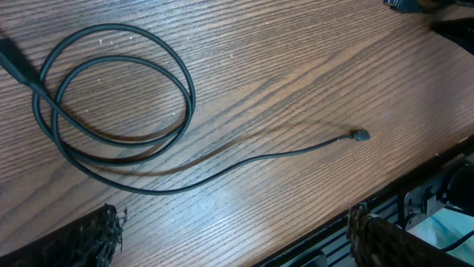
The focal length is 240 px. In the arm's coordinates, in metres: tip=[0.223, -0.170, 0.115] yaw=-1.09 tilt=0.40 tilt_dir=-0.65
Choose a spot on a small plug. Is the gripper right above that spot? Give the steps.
Small plug: pixel (361, 135)
Going straight down, the gripper lands at: (185, 133)
Offset right in the picture: about 0.203 m
Offset up in the picture: about -0.020 m
Picture right, in the arm's axes = (cos(yaw), sin(yaw)) = (cos(-1.09), sin(-1.09)) = (0.462, -0.887)
Picture up, in the arm's axes = (-sin(yaw), cos(yaw)) = (0.887, 0.462)
Move = offset right * picture right + offset up * picture up = 0.203 * (0.462, -0.887) + (-0.020) * (0.887, 0.462) = (0.076, -0.189) m
New position = tip + move = (0.223, -0.170) + (0.076, -0.189) = (0.299, -0.359) m
Length of the move = sqrt(0.076^2 + (-0.189)^2) = 0.204 m
Lined up (within 0.02 m)? 0.204 >= 0.02, so no
